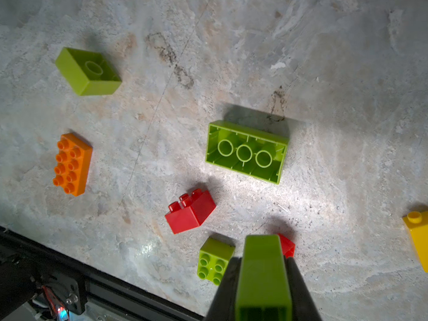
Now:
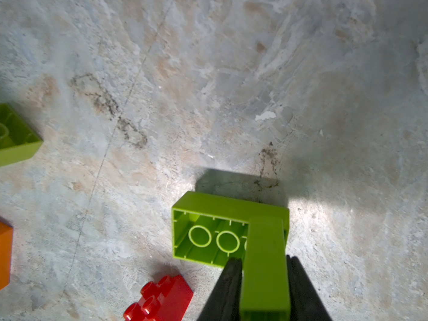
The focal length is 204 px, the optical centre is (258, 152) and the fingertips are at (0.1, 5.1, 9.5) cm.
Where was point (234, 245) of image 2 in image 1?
[248, 156]
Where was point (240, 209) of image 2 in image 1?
[255, 131]
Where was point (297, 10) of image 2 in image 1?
out of view
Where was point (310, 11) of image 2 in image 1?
out of view
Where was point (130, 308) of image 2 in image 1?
[172, 204]
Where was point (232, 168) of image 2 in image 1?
[252, 105]
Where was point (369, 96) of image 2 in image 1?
[353, 52]
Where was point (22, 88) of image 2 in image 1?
[112, 42]
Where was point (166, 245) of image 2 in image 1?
[199, 165]
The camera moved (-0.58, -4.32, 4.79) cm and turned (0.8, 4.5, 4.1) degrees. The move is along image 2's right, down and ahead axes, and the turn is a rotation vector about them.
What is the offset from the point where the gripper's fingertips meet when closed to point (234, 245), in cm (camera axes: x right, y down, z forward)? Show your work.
Match in image 1: (248, 156)
Lens distortion: small
Without the rotation = (248, 156) rotated by (-0.8, -4.5, -4.1) degrees = (232, 160)
Disparity in y = 160 - 245 = -85 px
Pixels from centre = 160 - 152 = 8 px
Depth = (focal length · move down - pixels from centre · move ahead) / disparity = (204 · (-4.32) - 8 · 4.79) / (-85) = (-881.28 - 38.32) / (-85) = -919.6 / (-85) = 10.8 cm
Right of the camera ≈ -1.3 cm
Down from the camera ≈ 4.6 cm
From the fingertips = (right, down, depth) - fingertips = (-1.3, 4.6, 10.8) - (0.1, 5.1, 9.5) = (-1.4, -0.5, 1.3) cm
Is that point where the fingertips would close? maybe
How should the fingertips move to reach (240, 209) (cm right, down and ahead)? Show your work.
Match in image 1: (255, 131)
Lens distortion: small
Without the rotation = (255, 131) rotated by (-0.8, -4.5, -4.1) degrees = (238, 135)
Disparity in y = 135 - 209 = -74 px
Pixels from centre = 135 - 152 = -17 px
Depth = (focal length · move down - pixels from centre · move ahead) / disparity = (204 · (-4.32) - (-17) · 4.79) / (-74) = (-881.28 - (-81.43)) / (-74) = -799.85 / (-74) = 10.8 cm
Right of the camera = (x - centre x) · depth / focal length = (240 - 258) · 10.8 / 204 = -1.0 cm
Down from the camera = (y - centre y) · depth / focal length = (209 - 152) · 10.8 / 204 = 3.0 cm
From the fingertips = (right, down, depth) - fingertips = (-1.0, 3.0, 10.8) - (0.1, 5.1, 9.5) = (-1.1, -2.1, 1.3) cm
Is that point where the fingertips would close? no
